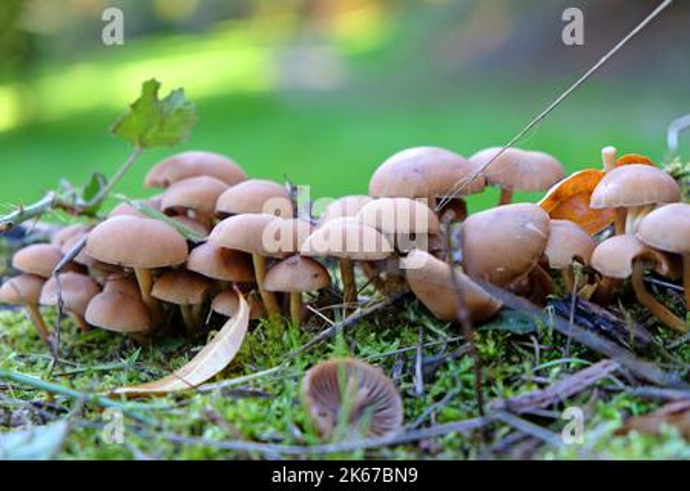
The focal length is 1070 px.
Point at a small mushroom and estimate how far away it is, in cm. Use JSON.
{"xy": [138, 250], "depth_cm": 35.9}
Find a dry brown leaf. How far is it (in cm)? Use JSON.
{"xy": [201, 359], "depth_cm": 34.4}
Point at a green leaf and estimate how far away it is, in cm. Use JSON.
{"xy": [157, 118], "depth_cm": 43.5}
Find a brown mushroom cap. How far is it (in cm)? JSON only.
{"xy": [423, 175], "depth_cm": 35.7}
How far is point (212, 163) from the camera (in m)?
0.421
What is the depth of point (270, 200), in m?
0.384
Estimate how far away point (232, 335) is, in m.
0.350
